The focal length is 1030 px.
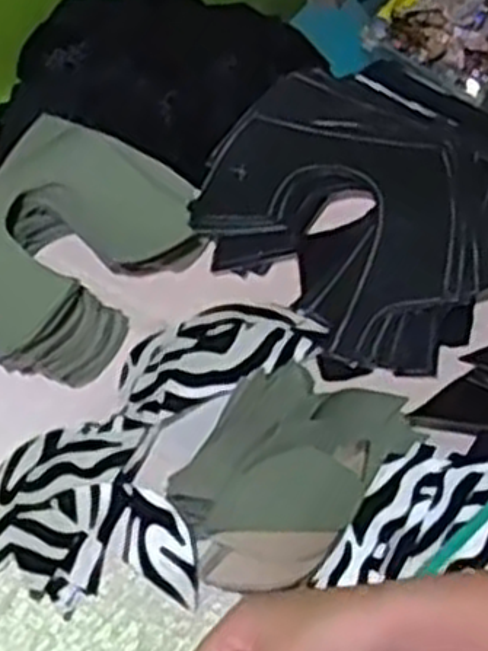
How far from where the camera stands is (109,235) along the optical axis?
0.729 meters

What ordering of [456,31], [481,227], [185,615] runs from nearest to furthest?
1. [185,615]
2. [481,227]
3. [456,31]

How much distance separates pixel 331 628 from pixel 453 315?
0.901 ft

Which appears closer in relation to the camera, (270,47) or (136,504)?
(136,504)

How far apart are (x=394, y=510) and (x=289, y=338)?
140 millimetres

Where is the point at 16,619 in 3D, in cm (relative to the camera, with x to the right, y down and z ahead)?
(-12.6, 16.3, 60.7)

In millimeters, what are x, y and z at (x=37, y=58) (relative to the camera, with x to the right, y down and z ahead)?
(-163, -211, 814)

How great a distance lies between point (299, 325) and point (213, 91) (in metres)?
0.199

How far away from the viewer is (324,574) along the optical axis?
0.596 meters

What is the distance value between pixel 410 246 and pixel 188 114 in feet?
0.628

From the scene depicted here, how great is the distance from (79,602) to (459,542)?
8.53 inches

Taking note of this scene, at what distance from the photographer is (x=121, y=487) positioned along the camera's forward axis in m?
0.625

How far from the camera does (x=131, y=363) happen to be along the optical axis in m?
0.694

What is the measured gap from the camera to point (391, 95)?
0.760 metres

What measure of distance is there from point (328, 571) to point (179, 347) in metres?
0.178

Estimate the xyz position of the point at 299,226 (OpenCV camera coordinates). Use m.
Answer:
(0.040, -0.071, 0.728)

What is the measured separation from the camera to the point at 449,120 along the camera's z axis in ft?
2.427

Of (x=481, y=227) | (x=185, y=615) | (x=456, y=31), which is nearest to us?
(x=185, y=615)

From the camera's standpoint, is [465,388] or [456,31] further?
[456,31]

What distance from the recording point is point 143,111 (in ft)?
2.475

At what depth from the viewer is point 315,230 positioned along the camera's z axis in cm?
73.5

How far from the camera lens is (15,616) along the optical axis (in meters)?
0.608

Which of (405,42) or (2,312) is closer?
(2,312)
